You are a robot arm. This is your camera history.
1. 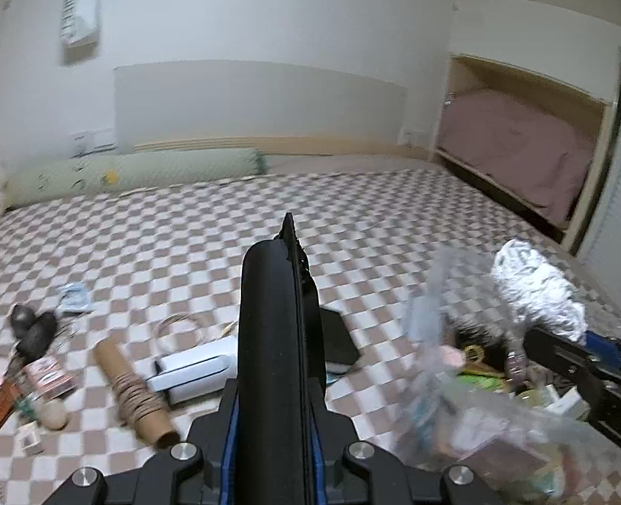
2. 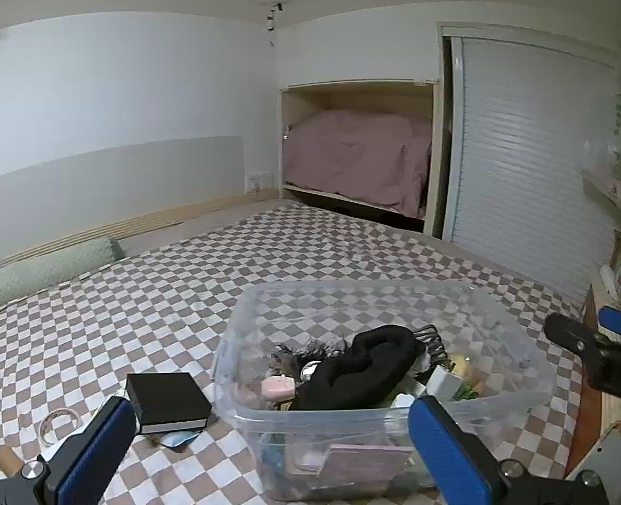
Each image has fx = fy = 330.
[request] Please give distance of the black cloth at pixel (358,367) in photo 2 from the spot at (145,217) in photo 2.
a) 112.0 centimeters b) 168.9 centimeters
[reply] a) 112.0 centimeters
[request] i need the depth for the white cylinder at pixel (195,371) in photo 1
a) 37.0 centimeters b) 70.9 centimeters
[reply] a) 37.0 centimeters
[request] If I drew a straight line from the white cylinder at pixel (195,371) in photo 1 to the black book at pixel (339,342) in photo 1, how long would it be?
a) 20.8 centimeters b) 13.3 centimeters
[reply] a) 20.8 centimeters
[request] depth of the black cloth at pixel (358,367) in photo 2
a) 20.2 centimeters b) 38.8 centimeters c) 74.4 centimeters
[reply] b) 38.8 centimeters
